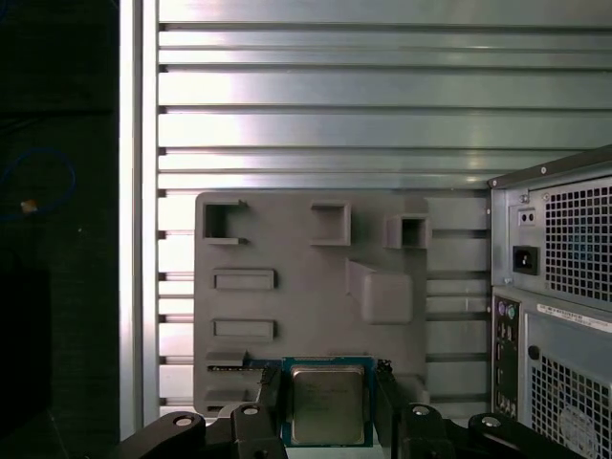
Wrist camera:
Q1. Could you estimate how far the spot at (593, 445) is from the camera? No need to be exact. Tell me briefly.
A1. Seen from the camera, the spot at (593, 445) lies at a depth of 236 mm.

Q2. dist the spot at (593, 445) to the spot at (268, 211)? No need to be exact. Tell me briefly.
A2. The spot at (593, 445) and the spot at (268, 211) are 291 mm apart.

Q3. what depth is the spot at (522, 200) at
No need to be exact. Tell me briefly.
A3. The spot at (522, 200) lies at roughly 325 mm from the camera.

